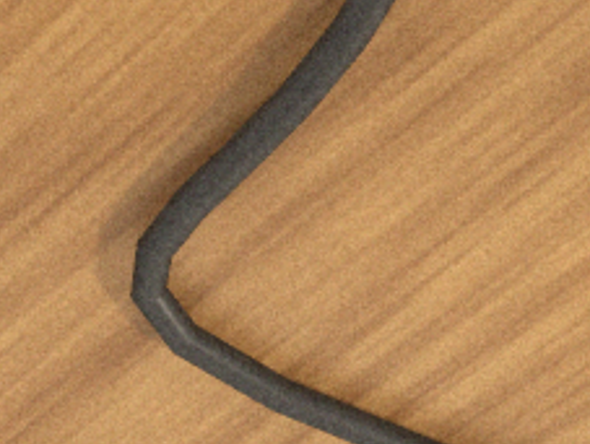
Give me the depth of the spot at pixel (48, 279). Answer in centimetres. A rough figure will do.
18 cm.
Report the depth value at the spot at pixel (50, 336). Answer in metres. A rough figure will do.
0.18 m.
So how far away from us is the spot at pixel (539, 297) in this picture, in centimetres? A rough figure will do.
18 cm.
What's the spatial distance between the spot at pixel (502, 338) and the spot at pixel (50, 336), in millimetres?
65 mm.
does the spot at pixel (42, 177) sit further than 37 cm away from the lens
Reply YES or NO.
NO.
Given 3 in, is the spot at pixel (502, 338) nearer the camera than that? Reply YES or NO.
NO.
